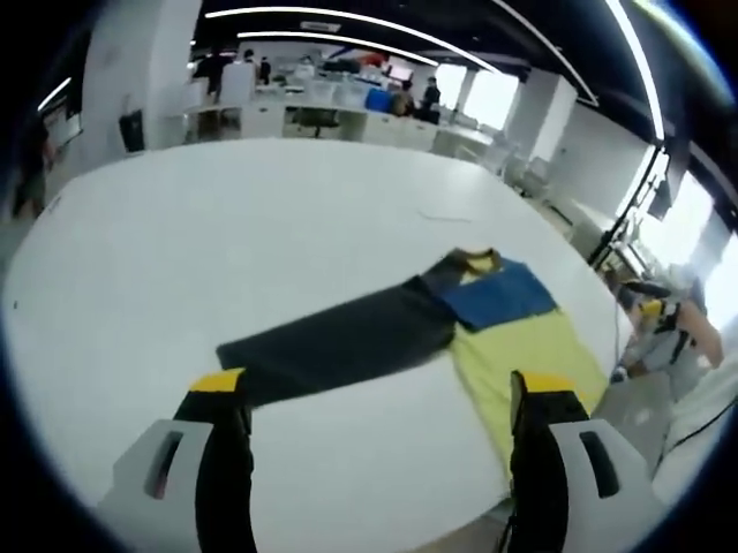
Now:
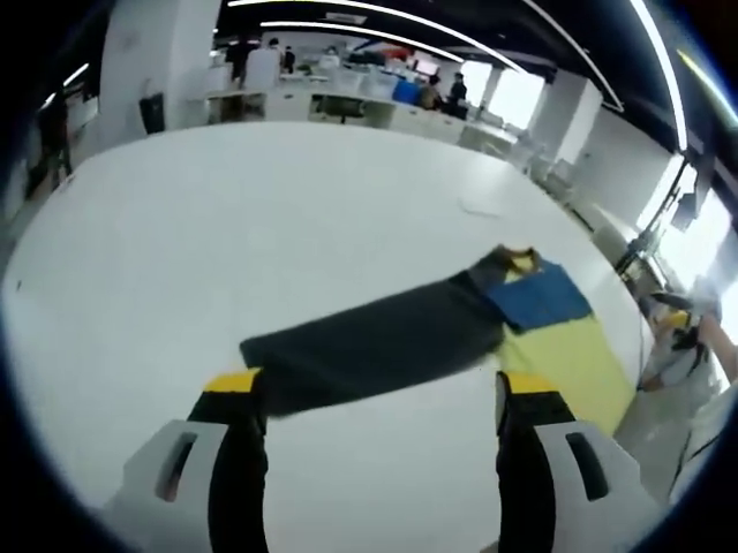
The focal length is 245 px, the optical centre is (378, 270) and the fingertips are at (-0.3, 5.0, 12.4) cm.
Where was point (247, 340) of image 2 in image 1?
[223, 345]
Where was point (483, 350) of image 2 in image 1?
[435, 348]
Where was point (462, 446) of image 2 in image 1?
[428, 436]
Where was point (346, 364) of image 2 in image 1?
[310, 363]
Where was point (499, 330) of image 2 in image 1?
[452, 329]
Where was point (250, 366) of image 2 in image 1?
[227, 368]
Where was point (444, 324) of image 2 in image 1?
[396, 325]
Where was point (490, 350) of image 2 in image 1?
[443, 348]
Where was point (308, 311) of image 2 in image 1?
[276, 318]
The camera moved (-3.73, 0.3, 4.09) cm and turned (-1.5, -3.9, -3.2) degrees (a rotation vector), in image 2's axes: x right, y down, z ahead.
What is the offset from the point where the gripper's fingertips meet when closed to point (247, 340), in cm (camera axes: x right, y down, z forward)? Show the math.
Match in image 1: (223, 345)
Lens distortion: too large to triangulate
Depth ≈ 22.3 cm
Right of the camera ≈ -13.8 cm
Down from the camera ≈ 7.4 cm
From the fingertips = (right, down, depth) − fingertips = (-13.8, 7.4, 22.3) − (-0.3, 5.0, 12.4) = (-13.5, 2.4, 9.9) cm
Between the fingers? no
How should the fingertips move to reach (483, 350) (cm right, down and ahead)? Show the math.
Match in image 1: (435, 348)
Lens distortion: too large to triangulate
Depth ≈ 28.2 cm
Right of the camera ≈ 13.5 cm
Down from the camera ≈ 10.3 cm
From the fingertips = (right, down, depth) − fingertips = (13.5, 10.3, 28.2) − (-0.3, 5.0, 12.4) = (13.8, 5.3, 15.8) cm
Between the fingers? no
